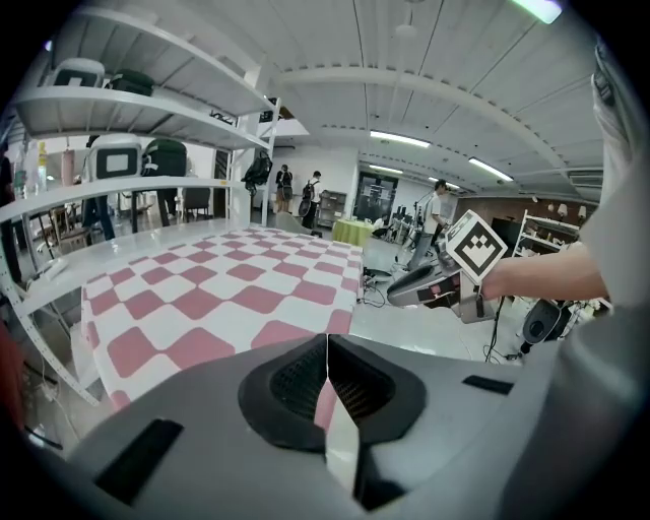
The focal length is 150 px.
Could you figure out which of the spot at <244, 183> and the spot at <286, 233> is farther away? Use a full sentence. Out of the spot at <244, 183> and the spot at <286, 233>, the one further from the camera is the spot at <244, 183>.
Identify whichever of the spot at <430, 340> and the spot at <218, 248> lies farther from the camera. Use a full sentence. Of the spot at <430, 340> and the spot at <218, 248>, the more distant from the viewpoint is the spot at <430, 340>.
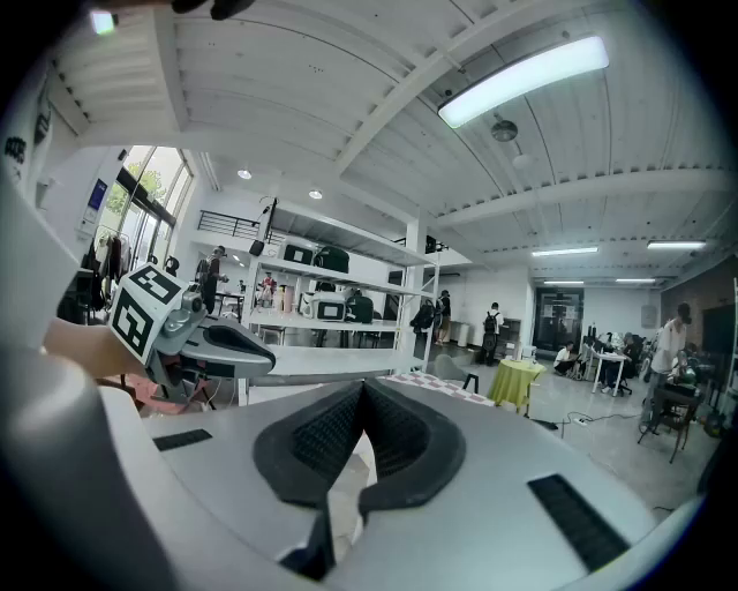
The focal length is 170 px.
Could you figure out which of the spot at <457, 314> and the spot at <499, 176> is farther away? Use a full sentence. Out of the spot at <457, 314> and the spot at <499, 176>, the one further from the camera is the spot at <457, 314>.
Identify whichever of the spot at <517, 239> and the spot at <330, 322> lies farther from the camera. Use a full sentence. Of the spot at <517, 239> and the spot at <330, 322>, the more distant from the viewpoint is the spot at <517, 239>.
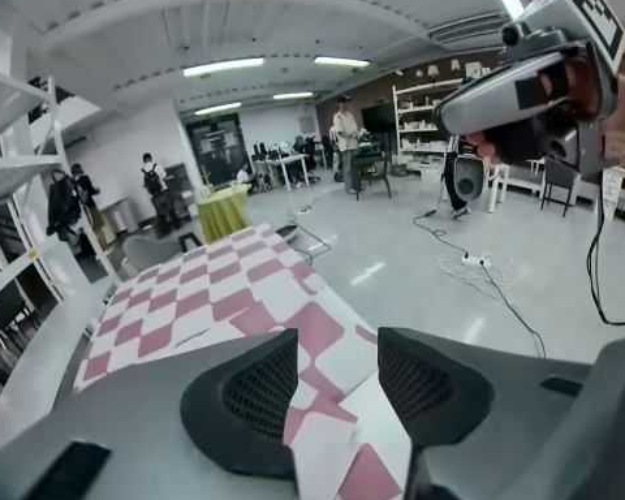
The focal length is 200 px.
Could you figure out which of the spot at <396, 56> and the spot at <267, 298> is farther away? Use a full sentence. Out of the spot at <396, 56> and the spot at <267, 298>, the one further from the camera is the spot at <396, 56>.
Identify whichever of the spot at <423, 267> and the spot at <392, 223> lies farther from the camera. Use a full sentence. Of the spot at <423, 267> and the spot at <392, 223>, the more distant from the viewpoint is the spot at <392, 223>.
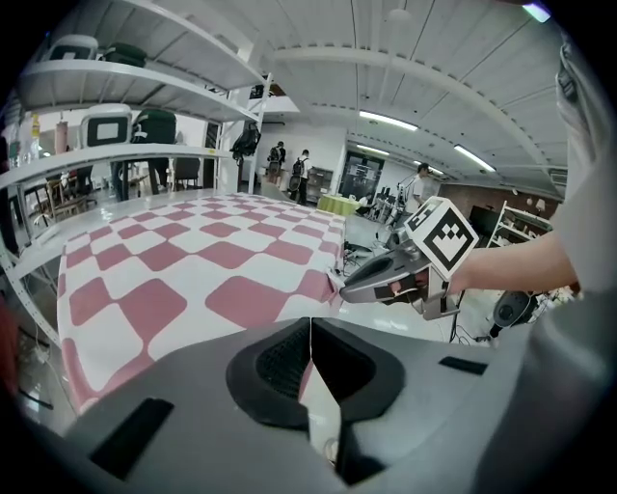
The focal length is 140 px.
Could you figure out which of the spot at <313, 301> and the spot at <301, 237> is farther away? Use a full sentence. Out of the spot at <313, 301> and the spot at <301, 237>, the one further from the camera is the spot at <301, 237>.
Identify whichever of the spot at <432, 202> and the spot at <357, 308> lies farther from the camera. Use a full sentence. Of the spot at <432, 202> and the spot at <357, 308>, the more distant from the viewpoint is the spot at <357, 308>.
